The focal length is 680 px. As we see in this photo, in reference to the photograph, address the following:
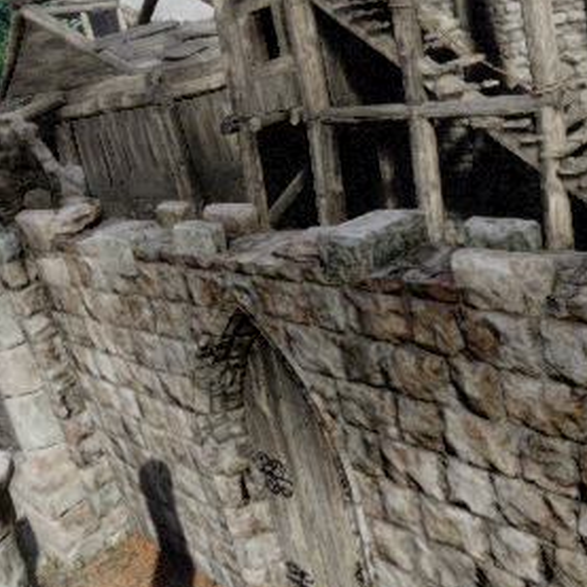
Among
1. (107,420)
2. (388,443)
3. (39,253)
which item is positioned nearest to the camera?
(388,443)

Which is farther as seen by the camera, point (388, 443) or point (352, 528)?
point (352, 528)

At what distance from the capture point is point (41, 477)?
9550 millimetres

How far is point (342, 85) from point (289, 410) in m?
8.14

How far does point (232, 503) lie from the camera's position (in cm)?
758

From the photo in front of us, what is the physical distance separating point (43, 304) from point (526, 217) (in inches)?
345

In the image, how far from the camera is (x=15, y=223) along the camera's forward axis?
9.18 metres

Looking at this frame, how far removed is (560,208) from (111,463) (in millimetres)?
7336

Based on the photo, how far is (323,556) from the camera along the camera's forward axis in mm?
7183

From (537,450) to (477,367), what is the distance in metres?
0.63

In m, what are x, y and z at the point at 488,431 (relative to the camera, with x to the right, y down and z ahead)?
(1.33, 0.91, 4.59)

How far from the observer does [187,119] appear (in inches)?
698

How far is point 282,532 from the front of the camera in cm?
763

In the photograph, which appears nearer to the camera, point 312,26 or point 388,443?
point 388,443

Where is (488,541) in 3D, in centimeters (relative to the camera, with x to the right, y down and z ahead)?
(142, 176, 499)

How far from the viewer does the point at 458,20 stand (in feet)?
39.3

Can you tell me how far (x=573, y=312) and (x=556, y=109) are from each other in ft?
21.8

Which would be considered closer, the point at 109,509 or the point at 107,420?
the point at 107,420

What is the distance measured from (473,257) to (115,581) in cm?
716

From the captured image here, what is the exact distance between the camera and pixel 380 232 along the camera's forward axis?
16.2ft

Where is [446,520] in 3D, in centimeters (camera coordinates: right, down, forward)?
(117, 167, 522)

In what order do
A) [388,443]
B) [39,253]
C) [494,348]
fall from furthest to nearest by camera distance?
[39,253]
[388,443]
[494,348]

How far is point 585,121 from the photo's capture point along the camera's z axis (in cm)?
1107
